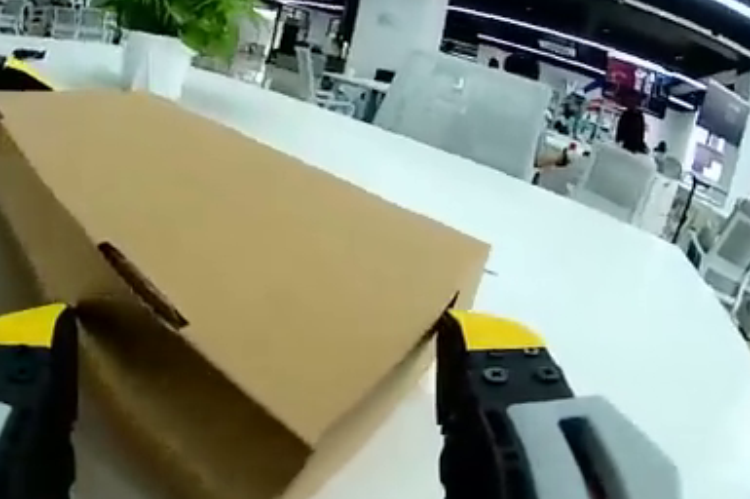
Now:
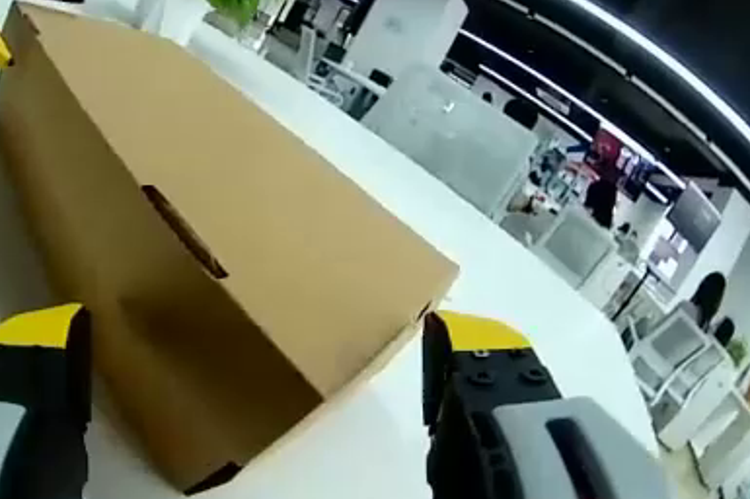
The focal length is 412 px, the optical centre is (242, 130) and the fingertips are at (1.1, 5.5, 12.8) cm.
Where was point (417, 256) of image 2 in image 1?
[441, 245]
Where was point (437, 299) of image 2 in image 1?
[469, 284]
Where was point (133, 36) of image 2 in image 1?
[105, 100]
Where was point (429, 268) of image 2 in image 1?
[455, 254]
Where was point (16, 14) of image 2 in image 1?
out of view
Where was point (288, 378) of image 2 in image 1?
[273, 428]
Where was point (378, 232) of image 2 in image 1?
[389, 238]
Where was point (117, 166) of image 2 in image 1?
[76, 237]
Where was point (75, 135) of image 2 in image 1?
[42, 212]
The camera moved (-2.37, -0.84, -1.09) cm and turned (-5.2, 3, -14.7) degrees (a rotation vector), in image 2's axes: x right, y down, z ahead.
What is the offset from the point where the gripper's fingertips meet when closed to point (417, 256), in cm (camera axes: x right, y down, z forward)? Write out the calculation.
Match in image 1: (441, 245)
Lens distortion: too large to triangulate
Estimated depth ≈ 18.6 cm
Right of the camera ≈ 8.8 cm
Down from the camera ≈ 6.3 cm
Offset = (right, down, depth) - fingertips = (8.8, 6.3, 18.6) - (1.1, 5.5, 12.8) = (7.7, 0.8, 5.8) cm
Is that point where the fingertips would close? no
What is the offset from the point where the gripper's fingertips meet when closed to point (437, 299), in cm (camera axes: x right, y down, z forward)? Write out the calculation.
Match in image 1: (469, 284)
Lens distortion: too large to triangulate
Estimated depth ≈ 16.2 cm
Right of the camera ≈ 8.9 cm
Down from the camera ≈ 7.8 cm
Offset = (right, down, depth) - fingertips = (8.9, 7.8, 16.2) - (1.1, 5.5, 12.8) = (7.8, 2.3, 3.4) cm
Is that point where the fingertips would close? no
